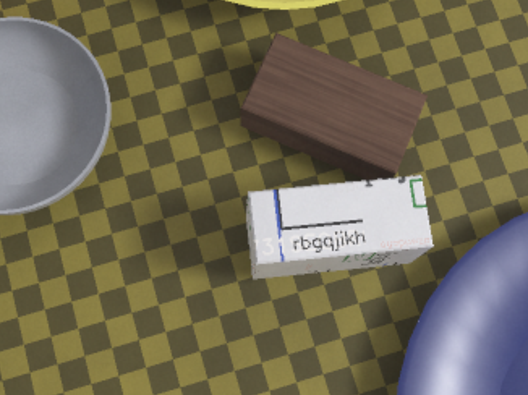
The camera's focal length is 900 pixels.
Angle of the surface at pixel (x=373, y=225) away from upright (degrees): 90
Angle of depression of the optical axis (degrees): 78
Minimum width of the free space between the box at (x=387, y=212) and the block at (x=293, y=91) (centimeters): 0.5
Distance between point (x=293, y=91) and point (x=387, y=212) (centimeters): 6.5
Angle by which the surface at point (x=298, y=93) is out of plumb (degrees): 90
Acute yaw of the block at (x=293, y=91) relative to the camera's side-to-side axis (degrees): 24
